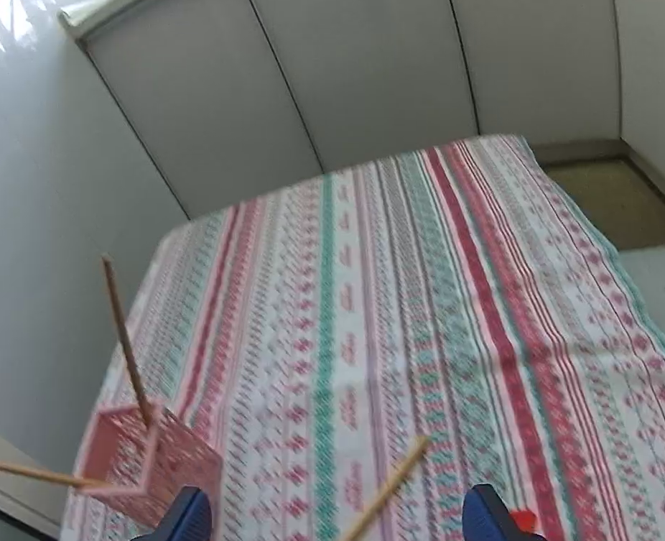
viewer distance to the pink perforated basket located at (164, 470) - 27.6 centimetres
Euclidean distance the point at (31, 338) to the pink perforated basket located at (164, 470) - 49.9 centimetres
depth reading for the point at (19, 230) - 62.7 centimetres
which farther the point at (485, 337) or the point at (570, 170) - the point at (570, 170)
